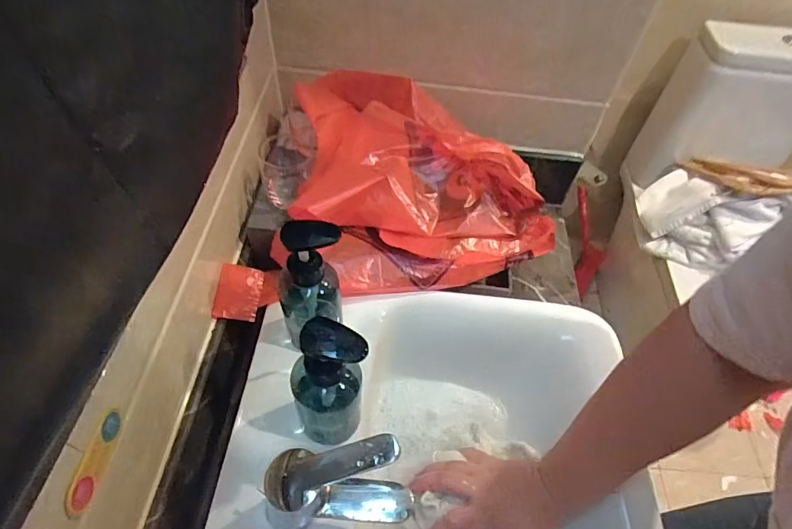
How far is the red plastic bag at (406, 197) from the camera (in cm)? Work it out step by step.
Edges: (289, 216), (552, 216)
Real span ≈ 36.4 cm
Span in pixels = 552 - 289 = 263 px
Focal length ≈ 450 px
Distance = focal length × real span / span in pixels = 450 × 36.4 / 263 = 62.3 cm
